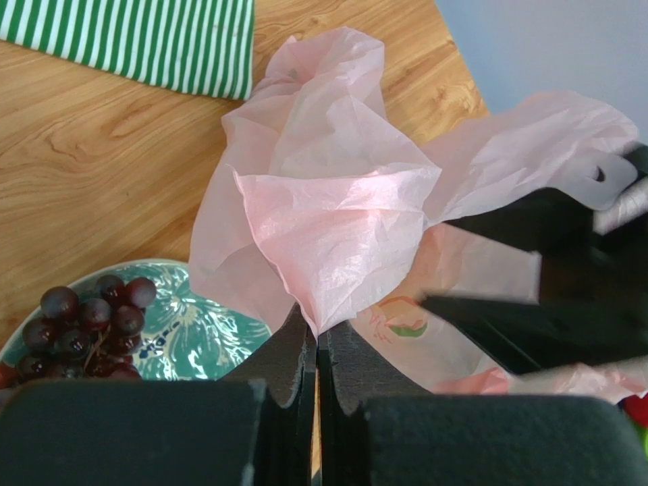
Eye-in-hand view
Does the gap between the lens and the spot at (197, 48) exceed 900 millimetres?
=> no
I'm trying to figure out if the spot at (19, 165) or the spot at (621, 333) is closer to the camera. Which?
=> the spot at (621, 333)
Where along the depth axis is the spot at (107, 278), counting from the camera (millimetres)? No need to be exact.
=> 287 millimetres
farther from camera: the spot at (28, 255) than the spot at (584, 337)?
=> yes
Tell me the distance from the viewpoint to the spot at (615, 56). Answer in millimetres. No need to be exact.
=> 613 millimetres
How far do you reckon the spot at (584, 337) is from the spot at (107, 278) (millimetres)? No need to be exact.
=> 280 millimetres
